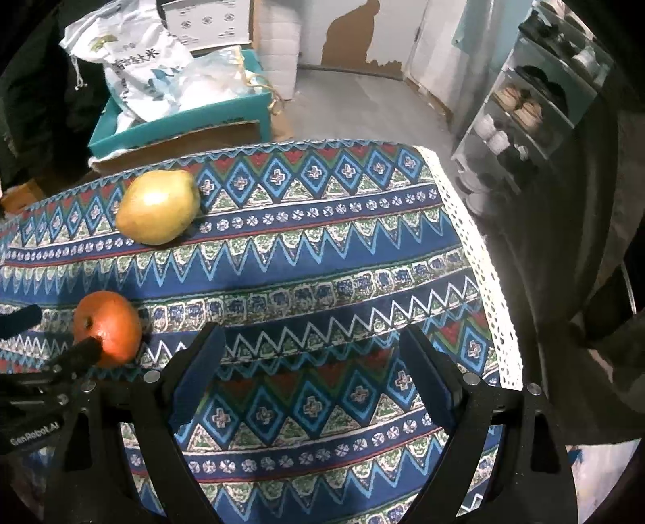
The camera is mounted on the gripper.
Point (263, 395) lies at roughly 16.4 centimeters from the camera.
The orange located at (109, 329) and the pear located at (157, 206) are 9.9 centimeters apart.
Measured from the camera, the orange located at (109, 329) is 12.6 centimeters away.
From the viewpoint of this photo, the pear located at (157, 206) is 16.2 centimeters away.
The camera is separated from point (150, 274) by 19.2 centimeters.
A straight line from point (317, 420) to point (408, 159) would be 26.7 centimeters long.
